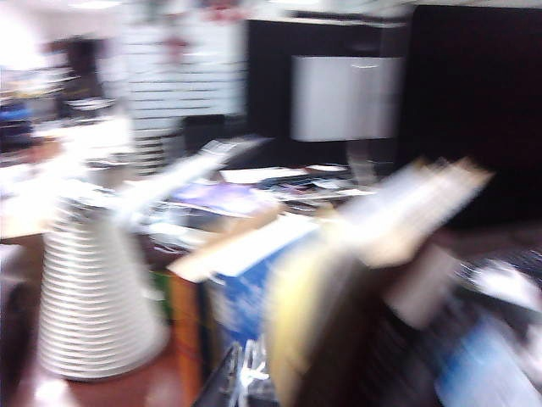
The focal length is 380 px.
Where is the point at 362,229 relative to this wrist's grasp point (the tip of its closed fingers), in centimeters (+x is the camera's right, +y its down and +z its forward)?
(6.8, -1.9, 16.7)

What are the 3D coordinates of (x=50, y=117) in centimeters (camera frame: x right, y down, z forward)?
(-265.5, -99.9, 455.8)

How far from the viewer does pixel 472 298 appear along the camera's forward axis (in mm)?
402

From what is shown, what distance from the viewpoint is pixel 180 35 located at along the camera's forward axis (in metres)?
2.977

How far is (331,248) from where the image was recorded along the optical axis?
0.257m

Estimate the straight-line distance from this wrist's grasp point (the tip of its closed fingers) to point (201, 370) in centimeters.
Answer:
38.1

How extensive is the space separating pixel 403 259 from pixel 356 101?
2.860 ft

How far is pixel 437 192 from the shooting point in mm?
316

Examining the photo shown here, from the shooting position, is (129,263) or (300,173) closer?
(129,263)

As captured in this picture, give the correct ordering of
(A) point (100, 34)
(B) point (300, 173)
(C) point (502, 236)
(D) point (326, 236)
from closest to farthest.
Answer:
1. (D) point (326, 236)
2. (C) point (502, 236)
3. (B) point (300, 173)
4. (A) point (100, 34)

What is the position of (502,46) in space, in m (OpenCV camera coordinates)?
(0.386, -0.265, 0.657)

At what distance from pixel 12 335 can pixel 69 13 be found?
466.0cm

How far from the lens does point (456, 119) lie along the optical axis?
2.249 feet

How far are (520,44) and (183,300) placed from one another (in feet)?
2.246

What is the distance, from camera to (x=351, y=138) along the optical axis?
1169 millimetres

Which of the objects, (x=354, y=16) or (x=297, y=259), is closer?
(x=297, y=259)

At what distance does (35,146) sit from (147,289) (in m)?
4.842

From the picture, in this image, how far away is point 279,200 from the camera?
1188mm

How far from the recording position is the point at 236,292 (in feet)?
1.345

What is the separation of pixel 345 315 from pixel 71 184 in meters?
0.429

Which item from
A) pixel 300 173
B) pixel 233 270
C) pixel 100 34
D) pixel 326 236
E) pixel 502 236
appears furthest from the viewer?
pixel 100 34

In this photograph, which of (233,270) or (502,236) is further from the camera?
(502,236)

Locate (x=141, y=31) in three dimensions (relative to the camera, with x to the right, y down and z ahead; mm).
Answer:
(-1031, -1310, 2978)

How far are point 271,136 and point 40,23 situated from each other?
4411 millimetres

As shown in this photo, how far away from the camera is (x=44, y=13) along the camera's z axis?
420.2 cm

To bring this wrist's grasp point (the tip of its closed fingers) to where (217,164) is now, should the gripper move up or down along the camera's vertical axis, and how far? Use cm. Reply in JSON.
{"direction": "up", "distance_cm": 11.1}

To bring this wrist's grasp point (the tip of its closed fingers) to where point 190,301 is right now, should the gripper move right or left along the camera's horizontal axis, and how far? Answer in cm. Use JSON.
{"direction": "left", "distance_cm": 8.2}
